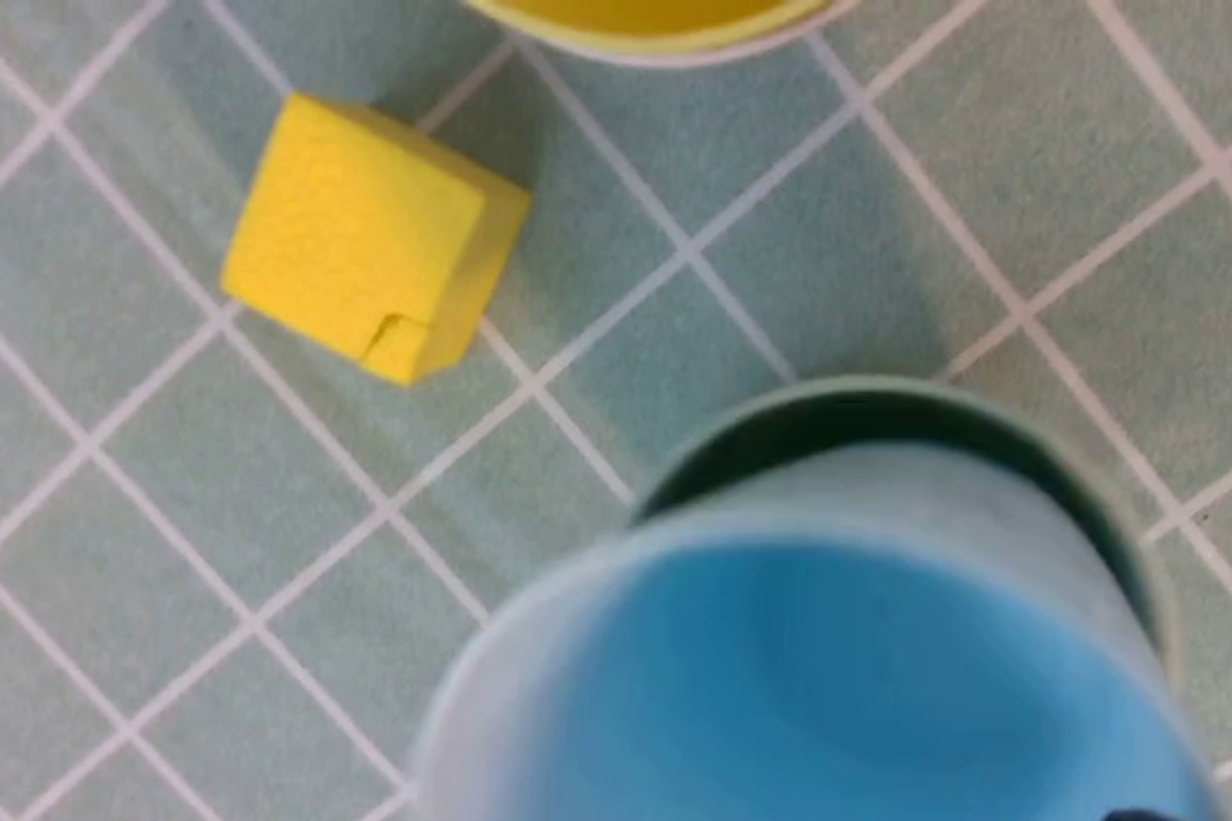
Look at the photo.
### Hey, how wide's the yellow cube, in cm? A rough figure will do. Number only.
5

